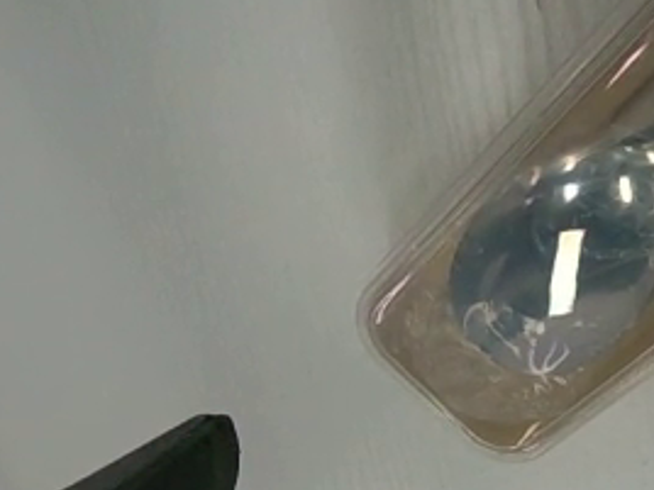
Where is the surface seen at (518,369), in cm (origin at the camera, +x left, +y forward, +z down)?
(-3.7, 18.4, 2.4)

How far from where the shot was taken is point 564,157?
0.168m

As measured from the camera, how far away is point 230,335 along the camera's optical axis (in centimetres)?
25.4

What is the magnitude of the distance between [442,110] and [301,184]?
0.133ft

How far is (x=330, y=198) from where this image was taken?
22.0 cm

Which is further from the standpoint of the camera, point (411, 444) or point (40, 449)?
point (40, 449)

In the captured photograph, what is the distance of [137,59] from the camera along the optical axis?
0.230m

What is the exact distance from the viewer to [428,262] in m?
0.185

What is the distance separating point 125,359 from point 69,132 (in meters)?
0.065

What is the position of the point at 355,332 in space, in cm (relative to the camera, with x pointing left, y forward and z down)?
(-0.7, 23.3, 2.1)

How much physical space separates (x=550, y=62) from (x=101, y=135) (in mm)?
115

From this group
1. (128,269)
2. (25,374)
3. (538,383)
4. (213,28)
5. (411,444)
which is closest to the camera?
(538,383)

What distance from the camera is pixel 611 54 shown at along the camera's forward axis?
163mm

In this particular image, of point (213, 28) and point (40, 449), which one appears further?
point (40, 449)

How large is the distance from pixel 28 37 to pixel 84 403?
10.9 centimetres

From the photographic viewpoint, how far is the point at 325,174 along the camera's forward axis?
217 millimetres

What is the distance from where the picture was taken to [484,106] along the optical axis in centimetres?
19.2

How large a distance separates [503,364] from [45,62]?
13.3 cm

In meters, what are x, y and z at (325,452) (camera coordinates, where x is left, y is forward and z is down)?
(0.000, 0.256, 0.055)

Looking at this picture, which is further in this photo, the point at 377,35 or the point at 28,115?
the point at 28,115

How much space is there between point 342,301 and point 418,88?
58 millimetres

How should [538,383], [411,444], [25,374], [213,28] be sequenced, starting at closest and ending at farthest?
[538,383], [213,28], [411,444], [25,374]

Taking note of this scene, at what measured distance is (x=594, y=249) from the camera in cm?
16.9
